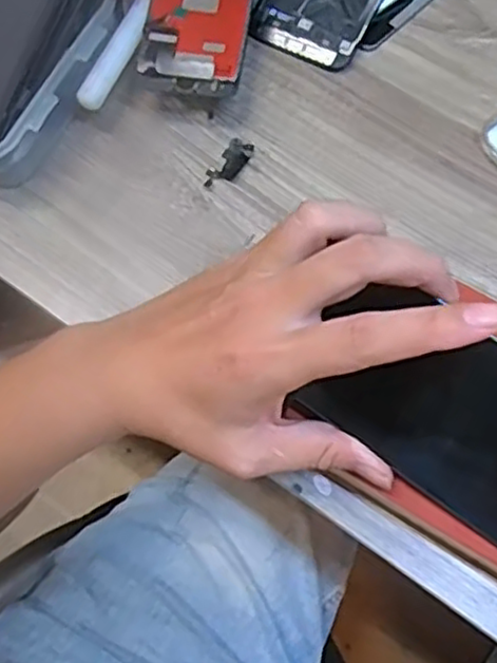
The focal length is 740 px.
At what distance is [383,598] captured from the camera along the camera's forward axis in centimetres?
103.5

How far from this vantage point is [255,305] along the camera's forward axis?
0.316m

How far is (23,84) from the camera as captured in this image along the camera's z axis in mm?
403

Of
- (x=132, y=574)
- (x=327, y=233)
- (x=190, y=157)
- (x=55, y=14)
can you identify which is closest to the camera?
(x=327, y=233)

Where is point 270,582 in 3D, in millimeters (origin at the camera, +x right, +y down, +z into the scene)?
(16, 174, 526)

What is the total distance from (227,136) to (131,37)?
86 mm

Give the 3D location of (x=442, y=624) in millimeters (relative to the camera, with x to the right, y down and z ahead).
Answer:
(262, 393, 1015)

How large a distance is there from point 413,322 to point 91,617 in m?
0.336

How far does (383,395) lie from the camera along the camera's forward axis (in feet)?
1.961

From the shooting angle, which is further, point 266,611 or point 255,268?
point 266,611

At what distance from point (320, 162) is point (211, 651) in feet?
1.073

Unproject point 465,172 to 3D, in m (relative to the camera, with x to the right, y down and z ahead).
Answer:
(0.132, -0.096, 0.436)

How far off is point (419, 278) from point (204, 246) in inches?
6.44

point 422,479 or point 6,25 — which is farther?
point 422,479

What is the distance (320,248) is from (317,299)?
0.023 metres

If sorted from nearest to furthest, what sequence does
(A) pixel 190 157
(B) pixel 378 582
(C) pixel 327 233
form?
1. (C) pixel 327 233
2. (A) pixel 190 157
3. (B) pixel 378 582

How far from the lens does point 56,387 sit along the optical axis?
0.349 metres

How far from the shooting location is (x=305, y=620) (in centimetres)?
53.9

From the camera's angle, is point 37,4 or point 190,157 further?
point 190,157

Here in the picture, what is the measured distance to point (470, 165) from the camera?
17.19 inches

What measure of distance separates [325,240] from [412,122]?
0.179 meters

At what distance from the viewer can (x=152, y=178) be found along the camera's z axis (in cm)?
44.3

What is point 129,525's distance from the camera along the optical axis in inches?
21.29
